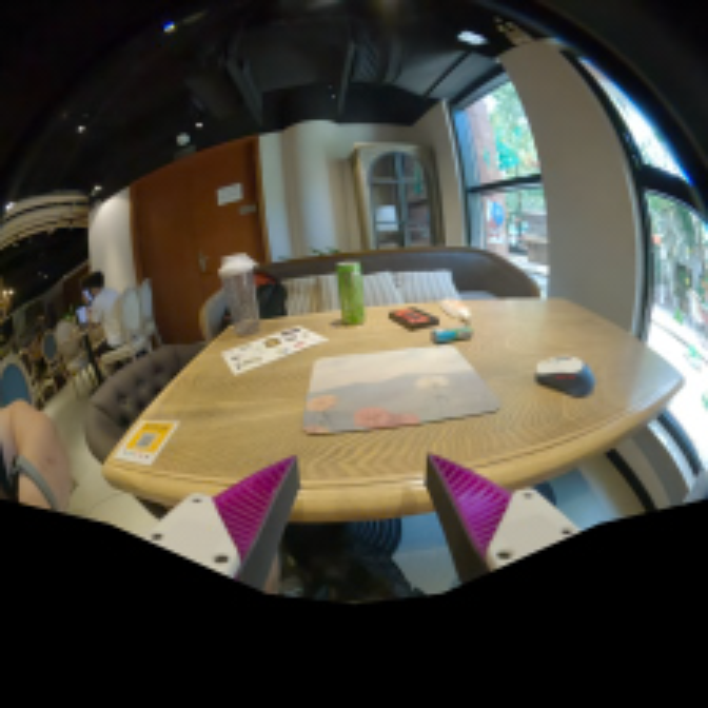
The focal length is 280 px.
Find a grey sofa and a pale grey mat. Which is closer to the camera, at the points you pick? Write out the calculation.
Grey sofa: pixel (380, 276), depth ~ 155.5 cm
Pale grey mat: pixel (399, 387), depth ~ 40.0 cm
Depths: 40.0 < 155.5
Answer: pale grey mat
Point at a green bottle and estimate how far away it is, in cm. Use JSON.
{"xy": [349, 292], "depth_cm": 65.2}
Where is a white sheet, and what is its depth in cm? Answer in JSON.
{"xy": [273, 349], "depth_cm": 59.8}
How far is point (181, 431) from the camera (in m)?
0.34
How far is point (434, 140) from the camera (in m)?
2.24
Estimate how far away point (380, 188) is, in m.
2.51
